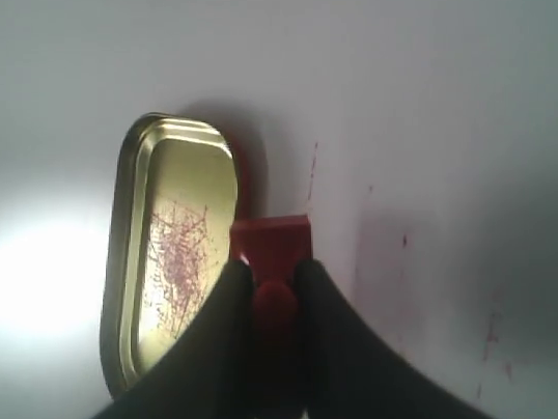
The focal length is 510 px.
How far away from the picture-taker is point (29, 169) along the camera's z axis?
30.4 cm

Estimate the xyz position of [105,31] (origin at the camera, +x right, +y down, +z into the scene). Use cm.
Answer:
(-8.6, -8.8, 24.7)

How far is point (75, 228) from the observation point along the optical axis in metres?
0.265

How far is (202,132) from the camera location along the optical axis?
0.642 feet

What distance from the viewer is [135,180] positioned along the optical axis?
0.747 feet

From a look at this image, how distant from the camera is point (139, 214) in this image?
0.226 m

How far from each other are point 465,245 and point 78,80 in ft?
0.715

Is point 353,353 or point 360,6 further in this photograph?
point 360,6

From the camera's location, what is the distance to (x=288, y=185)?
16.9 cm

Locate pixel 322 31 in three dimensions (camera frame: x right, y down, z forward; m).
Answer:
(0.014, -0.057, 0.160)

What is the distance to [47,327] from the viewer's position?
28.3 cm

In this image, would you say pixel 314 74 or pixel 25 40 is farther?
pixel 25 40

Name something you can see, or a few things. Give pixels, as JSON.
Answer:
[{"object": "gold lid", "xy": [172, 252]}]

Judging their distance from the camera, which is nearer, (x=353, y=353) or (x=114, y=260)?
(x=353, y=353)

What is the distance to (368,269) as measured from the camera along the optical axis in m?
0.150

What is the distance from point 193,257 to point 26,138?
174 millimetres

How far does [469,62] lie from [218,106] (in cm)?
9.4

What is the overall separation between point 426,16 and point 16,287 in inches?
11.10
